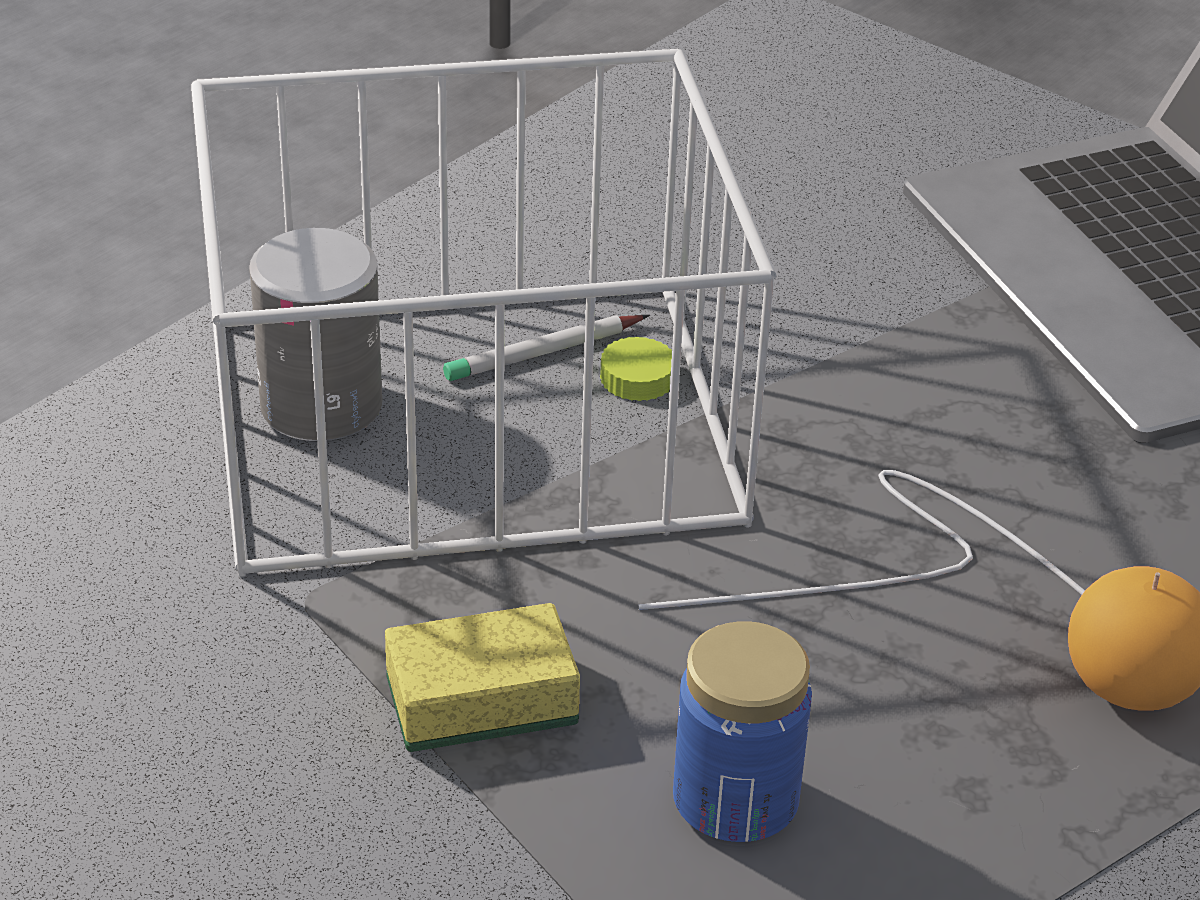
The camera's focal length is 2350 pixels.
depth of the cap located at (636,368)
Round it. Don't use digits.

five feet

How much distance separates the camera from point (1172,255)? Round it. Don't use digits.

five feet

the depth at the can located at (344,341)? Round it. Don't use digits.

four feet

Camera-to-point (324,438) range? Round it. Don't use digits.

four feet

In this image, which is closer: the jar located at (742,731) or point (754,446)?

the jar located at (742,731)

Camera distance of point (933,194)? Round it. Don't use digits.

five feet

